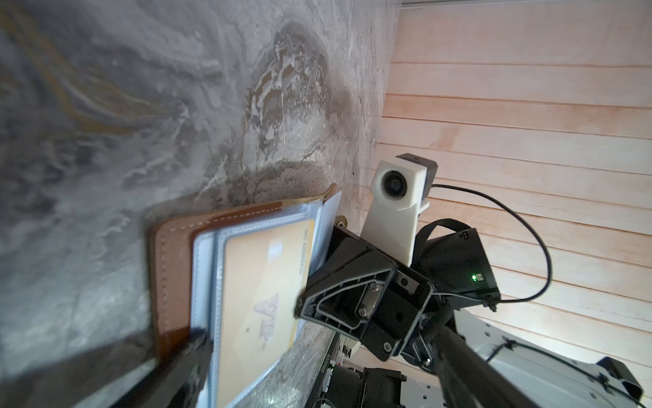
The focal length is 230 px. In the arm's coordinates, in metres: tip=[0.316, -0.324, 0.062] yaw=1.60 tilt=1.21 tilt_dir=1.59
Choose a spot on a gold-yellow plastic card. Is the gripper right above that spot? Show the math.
Gold-yellow plastic card: at (260, 282)
Going straight down, the gripper lands at: (242, 315)
Gap right in the picture ~ 0.012 m
Gap up in the picture ~ 0.009 m
Picture right, in the arm's axes = (cos(yaw), sin(yaw)) = (cos(1.60), sin(1.60)) = (-0.029, 1.000)
Picture up, in the arm's axes = (-sin(yaw), cos(yaw)) = (-1.000, -0.029)
Move = gap right * picture right + gap up * picture up = 0.012 * (-0.029, 1.000) + 0.009 * (-1.000, -0.029) = (-0.009, 0.012) m
Goal = tip + move = (0.316, -0.324) + (-0.009, 0.012) = (0.307, -0.312) m
Distance to move = sqrt((-0.009)**2 + 0.012**2) = 0.015 m
Lined up (within 0.02 m)? 0.015 < 0.02, so yes
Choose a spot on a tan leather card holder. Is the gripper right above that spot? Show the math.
Tan leather card holder: at (172, 275)
Going straight down, the gripper lands at: (242, 315)
Gap right in the picture ~ -0.019 m
Gap up in the picture ~ 0.036 m
Picture right, in the arm's axes = (cos(yaw), sin(yaw)) = (cos(1.60), sin(1.60)) = (-0.029, 1.000)
Picture up, in the arm's axes = (-sin(yaw), cos(yaw)) = (-1.000, -0.029)
Move = gap right * picture right + gap up * picture up = -0.019 * (-0.029, 1.000) + 0.036 * (-1.000, -0.029) = (-0.035, -0.020) m
Goal = tip + move = (0.316, -0.324) + (-0.035, -0.020) = (0.281, -0.344) m
Distance to move = sqrt((-0.035)**2 + (-0.020)**2) = 0.040 m
Lined up (within 0.02 m)? 0.040 >= 0.02, so no
